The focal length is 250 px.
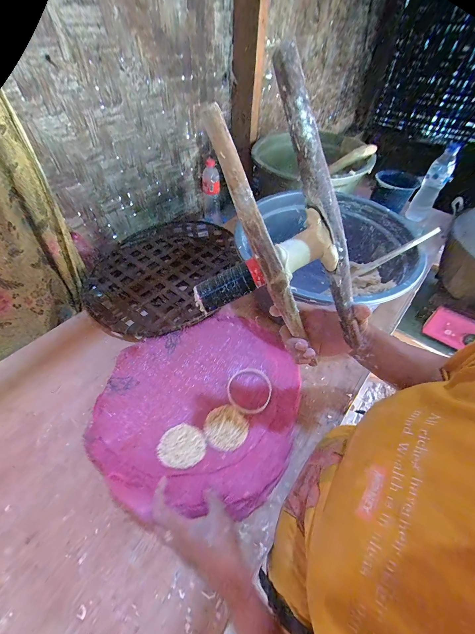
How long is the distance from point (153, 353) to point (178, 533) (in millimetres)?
333

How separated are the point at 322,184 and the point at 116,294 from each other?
628 millimetres

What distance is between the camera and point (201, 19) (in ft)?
2.320

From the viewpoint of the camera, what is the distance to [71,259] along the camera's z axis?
0.674 meters

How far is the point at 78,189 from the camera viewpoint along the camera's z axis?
700 millimetres

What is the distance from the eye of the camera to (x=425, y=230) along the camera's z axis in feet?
3.051

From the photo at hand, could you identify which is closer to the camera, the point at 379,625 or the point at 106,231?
the point at 379,625

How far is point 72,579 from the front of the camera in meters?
0.351

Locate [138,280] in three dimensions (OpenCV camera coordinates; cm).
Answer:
(-28.5, -10.7, 72.5)

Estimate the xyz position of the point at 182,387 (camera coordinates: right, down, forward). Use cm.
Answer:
(-11.6, 14.7, 52.4)

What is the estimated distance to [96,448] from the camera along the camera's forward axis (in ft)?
1.419

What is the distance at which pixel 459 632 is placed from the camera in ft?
0.483

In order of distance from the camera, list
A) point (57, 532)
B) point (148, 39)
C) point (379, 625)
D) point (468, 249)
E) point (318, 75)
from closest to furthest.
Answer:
1. point (379, 625)
2. point (57, 532)
3. point (148, 39)
4. point (468, 249)
5. point (318, 75)

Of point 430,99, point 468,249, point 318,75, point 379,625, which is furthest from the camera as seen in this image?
point 430,99

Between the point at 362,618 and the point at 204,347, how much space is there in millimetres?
459

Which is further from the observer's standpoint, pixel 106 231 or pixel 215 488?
pixel 106 231

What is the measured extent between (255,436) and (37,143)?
80.6cm

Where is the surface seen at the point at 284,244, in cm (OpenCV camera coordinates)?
(5.1, -7.8, 27.2)

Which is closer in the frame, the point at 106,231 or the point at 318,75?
the point at 106,231

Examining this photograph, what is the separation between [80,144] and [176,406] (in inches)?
27.47

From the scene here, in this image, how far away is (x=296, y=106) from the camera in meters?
0.206

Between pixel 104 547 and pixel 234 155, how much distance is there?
0.544 m

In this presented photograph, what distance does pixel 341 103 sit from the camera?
1.523 metres
